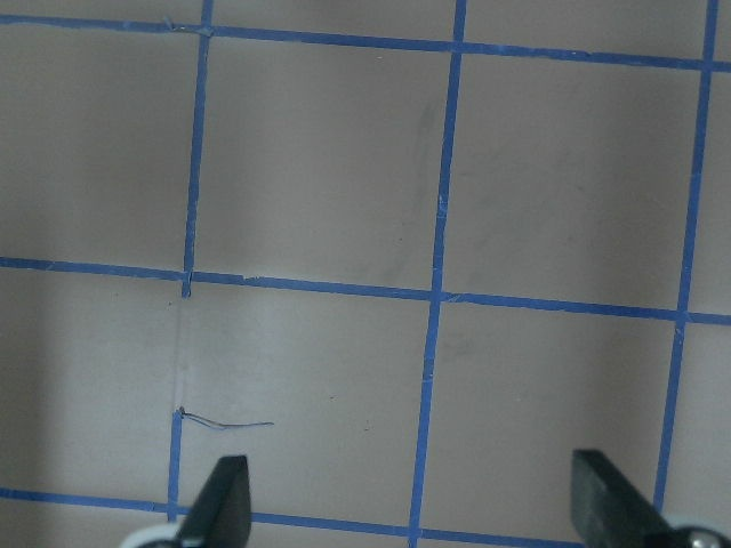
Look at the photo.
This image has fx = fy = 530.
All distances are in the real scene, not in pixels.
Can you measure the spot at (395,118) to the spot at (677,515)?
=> 18.9 inches.
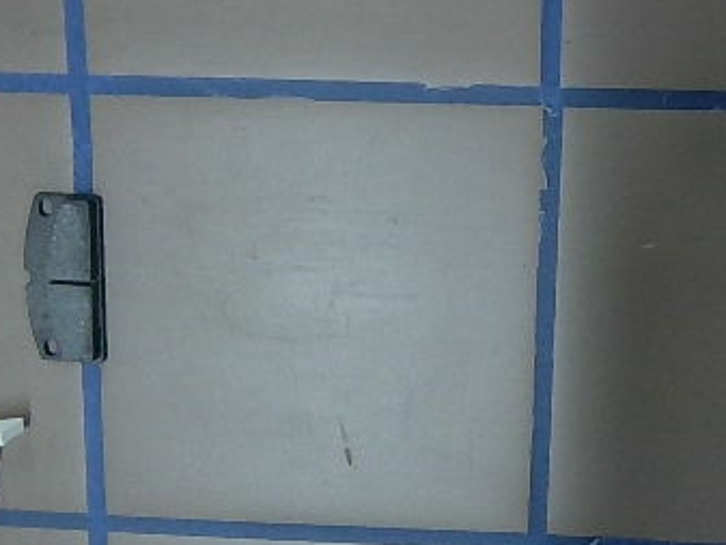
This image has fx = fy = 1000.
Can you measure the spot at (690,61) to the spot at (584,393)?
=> 7.0 inches.
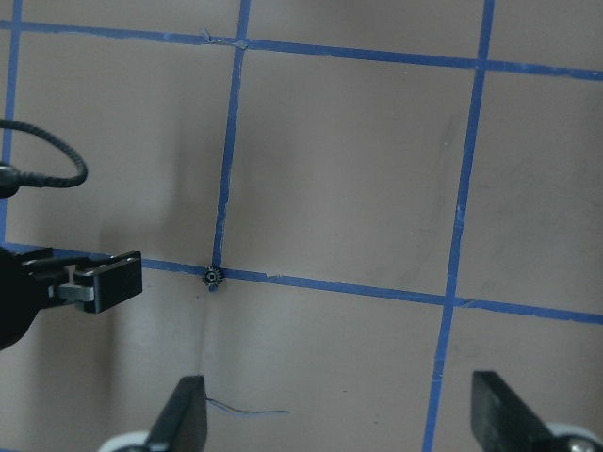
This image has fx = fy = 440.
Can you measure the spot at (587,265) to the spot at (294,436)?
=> 13.8 inches.
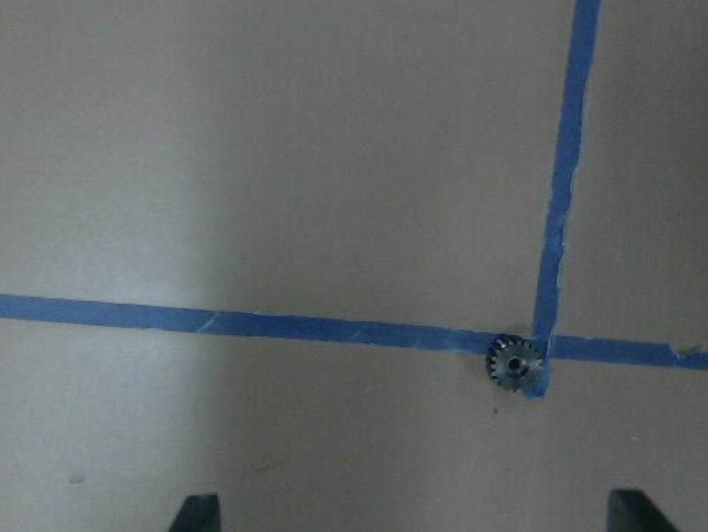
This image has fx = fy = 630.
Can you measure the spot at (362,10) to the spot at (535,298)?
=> 5.3 inches.
